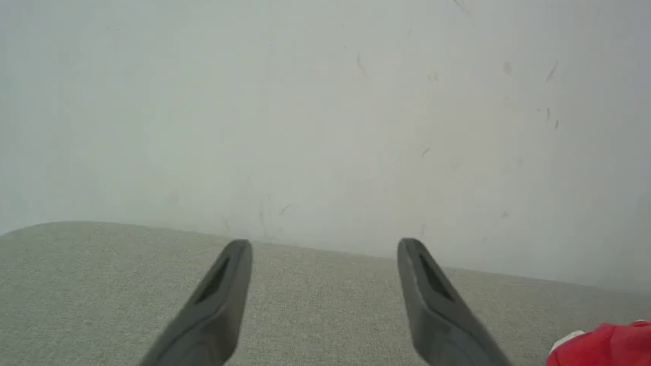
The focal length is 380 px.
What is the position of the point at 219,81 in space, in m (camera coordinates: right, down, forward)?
(-0.148, -0.141, 0.539)

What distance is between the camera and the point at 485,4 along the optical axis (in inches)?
19.31

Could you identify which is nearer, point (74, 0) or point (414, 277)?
point (414, 277)

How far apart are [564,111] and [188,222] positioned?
59.6cm

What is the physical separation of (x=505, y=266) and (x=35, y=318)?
0.627m

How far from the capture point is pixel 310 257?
443 millimetres

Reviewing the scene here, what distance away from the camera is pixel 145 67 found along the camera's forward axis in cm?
53.6

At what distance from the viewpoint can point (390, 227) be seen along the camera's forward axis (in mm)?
609

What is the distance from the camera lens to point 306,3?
500mm

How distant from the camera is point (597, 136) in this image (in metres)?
0.543

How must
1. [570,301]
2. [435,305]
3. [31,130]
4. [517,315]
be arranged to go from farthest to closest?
1. [31,130]
2. [570,301]
3. [517,315]
4. [435,305]

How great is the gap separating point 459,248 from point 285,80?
384mm

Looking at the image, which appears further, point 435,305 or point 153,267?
point 153,267

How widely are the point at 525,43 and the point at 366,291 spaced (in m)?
0.395

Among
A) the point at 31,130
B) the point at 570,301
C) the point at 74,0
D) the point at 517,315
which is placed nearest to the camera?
the point at 517,315

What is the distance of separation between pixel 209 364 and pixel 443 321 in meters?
0.048

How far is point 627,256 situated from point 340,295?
55.2 centimetres

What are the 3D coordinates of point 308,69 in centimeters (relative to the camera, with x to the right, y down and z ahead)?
(-2.4, -15.6, 52.9)

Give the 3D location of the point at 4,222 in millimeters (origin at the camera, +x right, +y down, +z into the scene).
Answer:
(-537, 66, 631)

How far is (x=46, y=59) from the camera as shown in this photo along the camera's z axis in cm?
53.6

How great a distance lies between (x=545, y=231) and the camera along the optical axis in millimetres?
601

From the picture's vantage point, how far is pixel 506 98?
0.530 metres

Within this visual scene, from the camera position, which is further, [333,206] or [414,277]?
[333,206]
